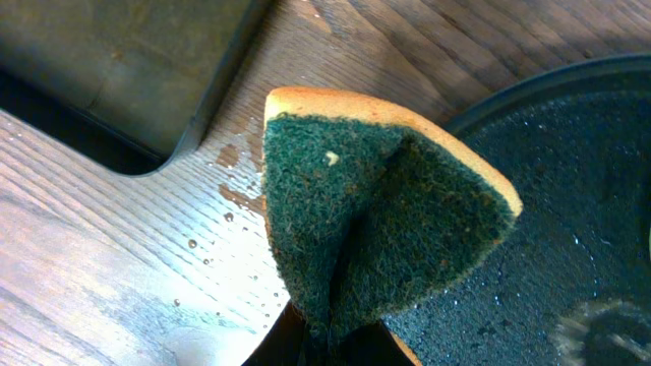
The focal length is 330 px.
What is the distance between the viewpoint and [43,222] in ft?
0.682

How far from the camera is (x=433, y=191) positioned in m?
0.066

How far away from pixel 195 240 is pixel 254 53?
0.393 feet

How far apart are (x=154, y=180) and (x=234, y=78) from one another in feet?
0.262

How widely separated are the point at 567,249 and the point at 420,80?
0.443ft

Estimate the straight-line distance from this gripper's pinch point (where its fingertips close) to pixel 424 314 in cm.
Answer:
13.3

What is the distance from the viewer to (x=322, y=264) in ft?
0.239

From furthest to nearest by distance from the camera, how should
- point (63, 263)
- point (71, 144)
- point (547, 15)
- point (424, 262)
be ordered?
point (63, 263) → point (547, 15) → point (71, 144) → point (424, 262)

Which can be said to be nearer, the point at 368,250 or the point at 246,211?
the point at 368,250

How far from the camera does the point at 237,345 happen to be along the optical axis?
21.3cm

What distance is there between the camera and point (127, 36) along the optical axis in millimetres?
191

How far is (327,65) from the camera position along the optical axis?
19.3 cm

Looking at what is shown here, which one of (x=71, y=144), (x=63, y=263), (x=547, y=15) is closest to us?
(x=71, y=144)

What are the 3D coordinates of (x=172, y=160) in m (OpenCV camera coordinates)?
(-0.075, -0.011, 0.159)

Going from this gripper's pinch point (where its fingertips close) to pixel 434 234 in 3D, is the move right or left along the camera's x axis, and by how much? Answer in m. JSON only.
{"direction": "right", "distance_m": 0.022}

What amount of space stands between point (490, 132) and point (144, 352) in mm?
258

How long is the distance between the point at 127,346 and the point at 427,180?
239 mm

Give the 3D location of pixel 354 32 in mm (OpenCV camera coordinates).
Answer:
(15, -88, 190)

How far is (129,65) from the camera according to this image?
0.193 meters

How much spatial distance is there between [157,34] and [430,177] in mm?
194

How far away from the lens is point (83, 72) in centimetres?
19.4

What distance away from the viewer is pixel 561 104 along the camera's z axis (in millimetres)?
185

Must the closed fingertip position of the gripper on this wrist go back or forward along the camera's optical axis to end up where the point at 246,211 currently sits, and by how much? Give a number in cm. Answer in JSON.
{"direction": "forward", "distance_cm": 10.8}

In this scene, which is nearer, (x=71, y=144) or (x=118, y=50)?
(x=71, y=144)

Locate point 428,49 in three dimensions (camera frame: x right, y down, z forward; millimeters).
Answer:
(58, -78, 190)

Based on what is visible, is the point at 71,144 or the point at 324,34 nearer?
the point at 71,144

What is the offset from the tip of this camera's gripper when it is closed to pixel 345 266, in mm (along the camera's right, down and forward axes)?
(5, -15, -22)
